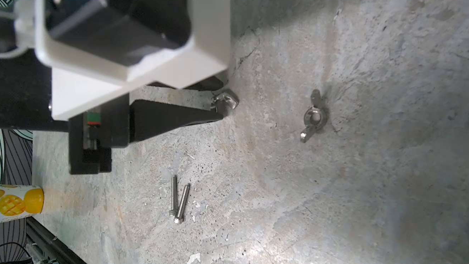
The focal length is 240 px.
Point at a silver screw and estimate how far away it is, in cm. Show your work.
Location: (185, 194)
Edge pixels: (177, 223), (190, 183)
Span in pixels = sqrt((190 - 177)**2 + (223 - 183)**2) = 42 px
Real span ~ 3.8 cm
Depth = focal length * real span / span in pixels = 240 * 3.8 / 42 = 21.7 cm
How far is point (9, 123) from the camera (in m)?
0.128
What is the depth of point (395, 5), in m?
0.122
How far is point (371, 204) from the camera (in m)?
0.129
